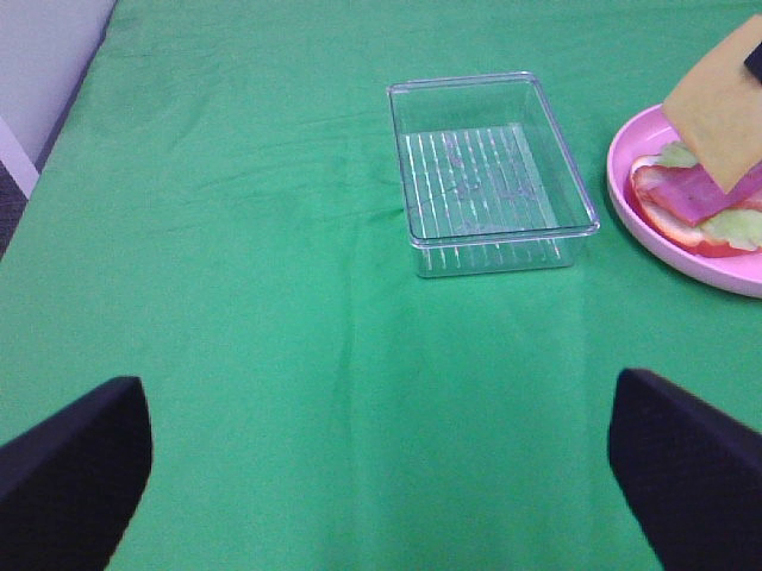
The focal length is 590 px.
Operator: gripper pushed 0.5 m where it points... still short of the plate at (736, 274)? (yes/no)
Robot: No
Operator: How far should you strafe to line up with the plate, in meters?
Robot: 0.247 m right
